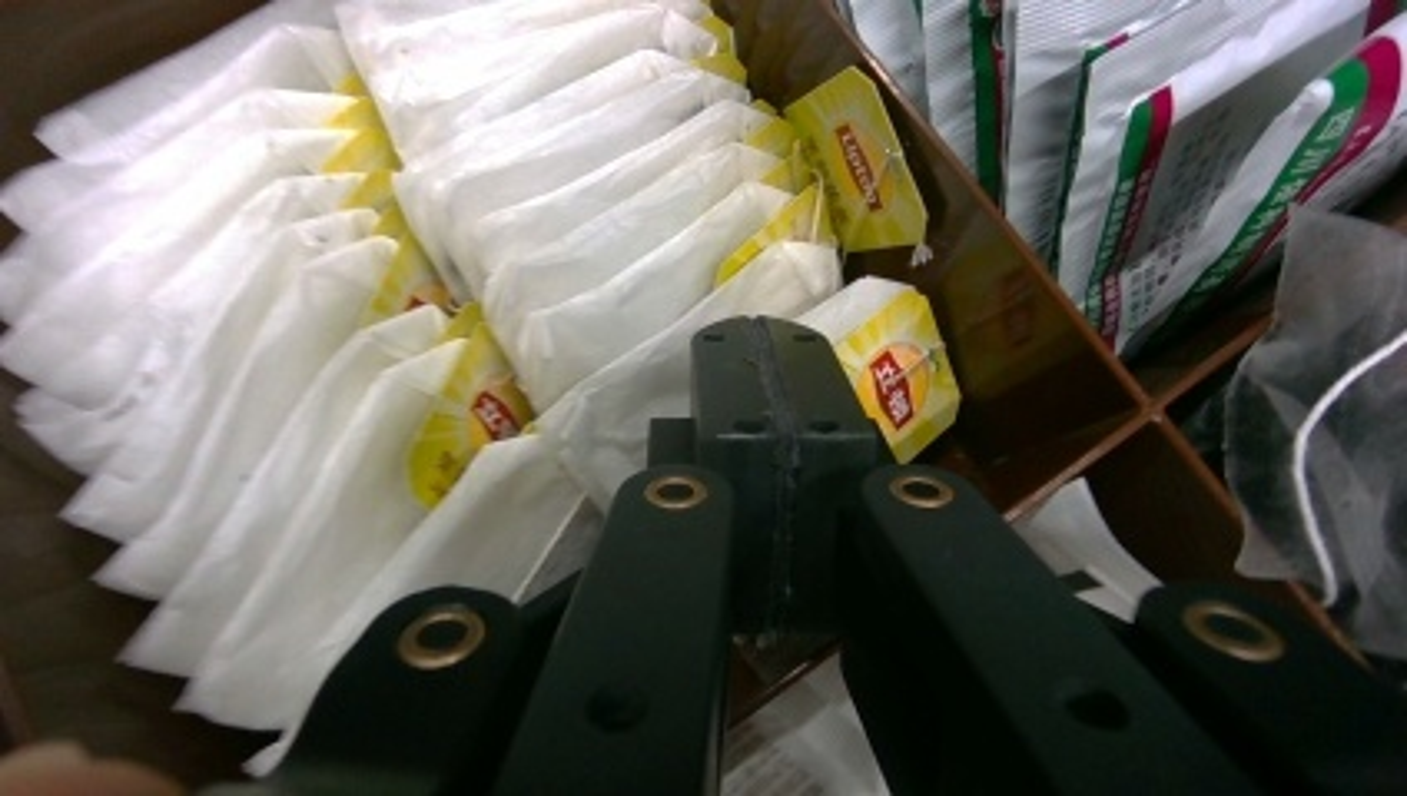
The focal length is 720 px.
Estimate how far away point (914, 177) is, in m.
0.108
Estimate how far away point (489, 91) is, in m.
0.111
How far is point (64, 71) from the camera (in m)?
0.101
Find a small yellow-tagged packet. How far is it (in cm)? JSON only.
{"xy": [841, 124], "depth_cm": 11.5}
